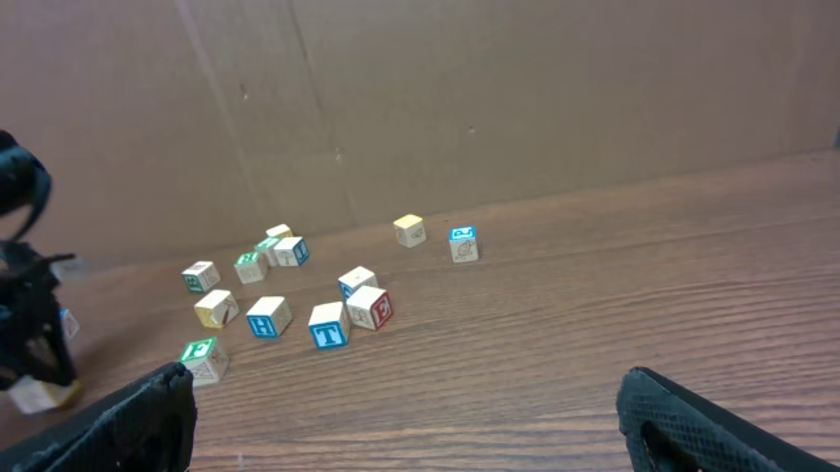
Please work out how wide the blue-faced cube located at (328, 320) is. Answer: 3.5 centimetres
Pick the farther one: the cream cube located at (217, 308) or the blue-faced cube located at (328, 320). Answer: the cream cube
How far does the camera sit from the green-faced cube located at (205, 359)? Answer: 38.4 centimetres
